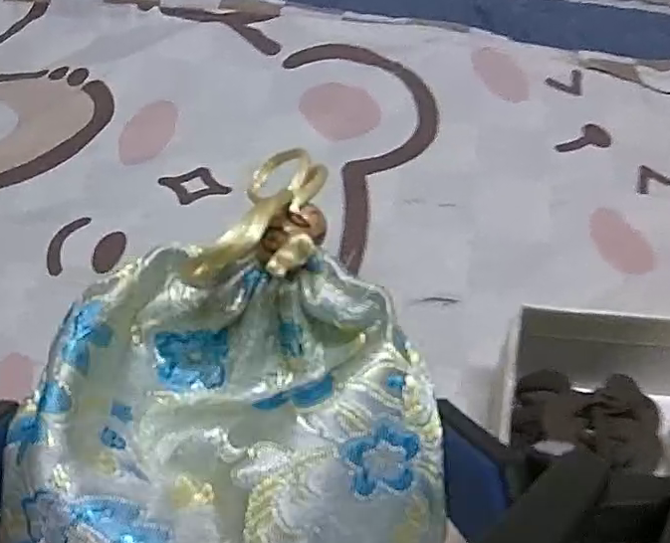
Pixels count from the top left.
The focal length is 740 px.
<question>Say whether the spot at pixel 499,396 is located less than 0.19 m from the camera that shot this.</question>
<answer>no</answer>
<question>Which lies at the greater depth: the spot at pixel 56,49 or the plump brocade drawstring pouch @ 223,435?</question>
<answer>spot at pixel 56,49</answer>
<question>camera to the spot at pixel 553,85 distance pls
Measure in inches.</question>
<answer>17.0</answer>
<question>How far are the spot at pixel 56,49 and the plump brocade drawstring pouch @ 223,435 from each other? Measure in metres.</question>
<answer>0.399</answer>
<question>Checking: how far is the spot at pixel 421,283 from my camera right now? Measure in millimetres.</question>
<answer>343</answer>
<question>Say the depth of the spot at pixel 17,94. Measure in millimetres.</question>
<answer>414</answer>
